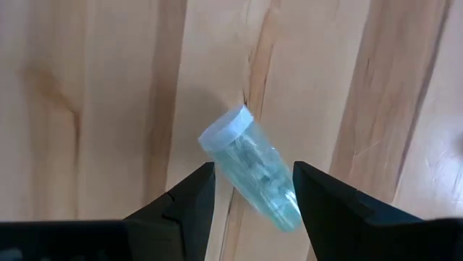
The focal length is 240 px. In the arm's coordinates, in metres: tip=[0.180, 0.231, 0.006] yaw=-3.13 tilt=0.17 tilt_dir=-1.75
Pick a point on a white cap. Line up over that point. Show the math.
White cap: at (221, 138)
Going straight down, the gripper lands at: (256, 164)
Gap right in the picture: about -0.018 m
Gap up in the picture: about 0.014 m
Picture right, in the arm's axes = (cos(yaw), sin(yaw)) = (cos(-3.13), sin(-3.13)) = (-1.000, -0.012)
Picture up, in the arm's axes = (-sin(yaw), cos(yaw)) = (0.012, -1.000)
Move = gap right * picture right + gap up * picture up = -0.018 * (-1.000, -0.012) + 0.014 * (0.012, -1.000) = (0.018, -0.014) m
Target = tip + move = (0.180, 0.231) + (0.018, -0.014) = (0.198, 0.217) m
Length of the move = sqrt(0.018^2 + (-0.014)^2) = 0.023 m
Lined up to begin with (within 0.02 m)? 0.023 >= 0.02, so no
